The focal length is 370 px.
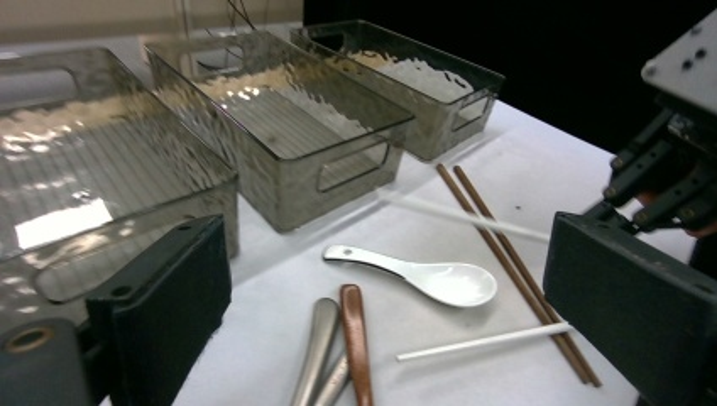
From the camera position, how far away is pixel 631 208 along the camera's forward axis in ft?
1.38

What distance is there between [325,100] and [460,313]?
0.938 ft

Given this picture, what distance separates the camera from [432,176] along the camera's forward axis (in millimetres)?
412

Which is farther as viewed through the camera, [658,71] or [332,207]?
[332,207]

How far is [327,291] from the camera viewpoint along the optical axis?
27.6 cm

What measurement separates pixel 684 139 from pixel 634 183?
3.7 cm

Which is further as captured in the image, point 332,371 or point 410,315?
point 410,315

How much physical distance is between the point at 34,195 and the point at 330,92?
0.29 m

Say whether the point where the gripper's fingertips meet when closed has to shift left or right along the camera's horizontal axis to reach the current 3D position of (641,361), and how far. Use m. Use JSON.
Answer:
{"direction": "right", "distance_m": 0.044}

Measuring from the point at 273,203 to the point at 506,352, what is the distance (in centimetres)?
20.8

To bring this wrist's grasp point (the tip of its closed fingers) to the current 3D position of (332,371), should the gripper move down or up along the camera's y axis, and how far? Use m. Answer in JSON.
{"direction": "down", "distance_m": 0.097}

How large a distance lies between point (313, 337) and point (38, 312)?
5.96 inches

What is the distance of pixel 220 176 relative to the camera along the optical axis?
26.4 cm

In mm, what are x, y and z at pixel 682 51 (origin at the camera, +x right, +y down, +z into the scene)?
(174, -82, 195)

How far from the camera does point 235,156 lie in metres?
0.32

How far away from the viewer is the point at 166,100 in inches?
15.64

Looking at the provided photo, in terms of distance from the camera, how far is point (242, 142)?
0.30 m

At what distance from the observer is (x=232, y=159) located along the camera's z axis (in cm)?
32.4

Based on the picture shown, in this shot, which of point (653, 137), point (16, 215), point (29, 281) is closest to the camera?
point (29, 281)

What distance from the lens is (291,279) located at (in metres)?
0.28

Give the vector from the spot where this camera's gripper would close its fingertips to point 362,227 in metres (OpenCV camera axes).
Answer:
(-0.006, 0.014, 0.220)

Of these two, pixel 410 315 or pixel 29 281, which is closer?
pixel 29 281

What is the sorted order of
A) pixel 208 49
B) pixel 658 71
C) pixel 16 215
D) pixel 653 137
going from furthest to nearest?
pixel 208 49 → pixel 16 215 → pixel 653 137 → pixel 658 71

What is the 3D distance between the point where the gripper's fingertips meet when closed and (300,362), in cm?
15.8

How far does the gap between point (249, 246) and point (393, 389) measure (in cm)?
15.3

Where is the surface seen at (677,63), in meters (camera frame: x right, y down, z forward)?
(0.172, -0.076, 0.196)

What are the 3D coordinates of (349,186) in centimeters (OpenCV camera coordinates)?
(-0.8, -1.5, 33.7)
